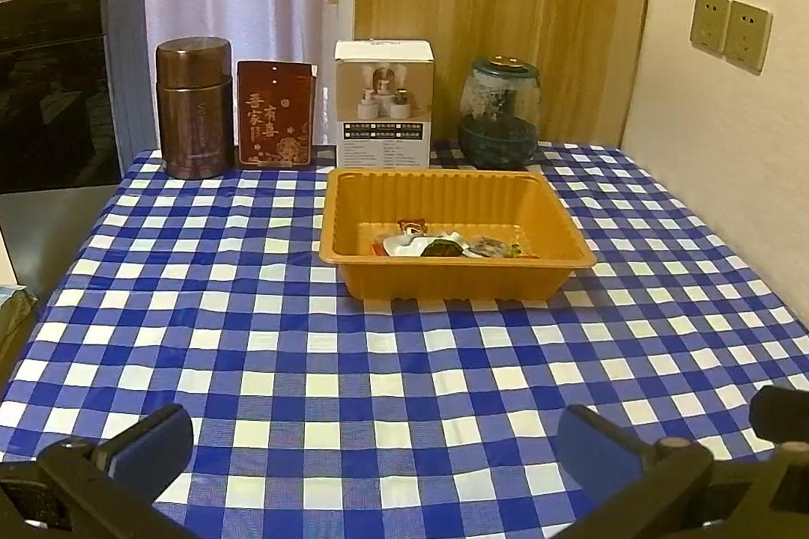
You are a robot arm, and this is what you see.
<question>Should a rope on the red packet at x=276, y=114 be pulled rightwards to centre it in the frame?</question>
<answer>yes</answer>
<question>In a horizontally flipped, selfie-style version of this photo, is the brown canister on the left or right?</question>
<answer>right</answer>
